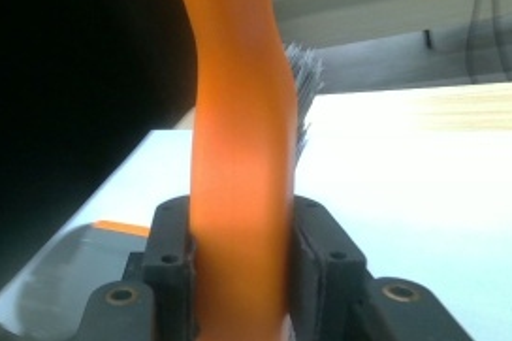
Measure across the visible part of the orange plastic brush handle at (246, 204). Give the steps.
Physical size: about 2.1 cm
Endpoints: (190, 206), (290, 203)
Apparent size = sqrt((290 - 190)^2 + (206 - 203)^2) = 100 px
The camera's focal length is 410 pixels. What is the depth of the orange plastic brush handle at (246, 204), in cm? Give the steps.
Distance from the camera = focal length * physical size / apparent size = 410 * 2.1 / 100 = 8.6 cm
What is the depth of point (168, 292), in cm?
7.5
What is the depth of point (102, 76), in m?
1.082
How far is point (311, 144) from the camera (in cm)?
41.8
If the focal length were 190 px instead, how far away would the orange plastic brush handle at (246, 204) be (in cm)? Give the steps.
Distance from the camera = focal length * physical size / apparent size = 190 * 2.1 / 100 = 4.0 cm
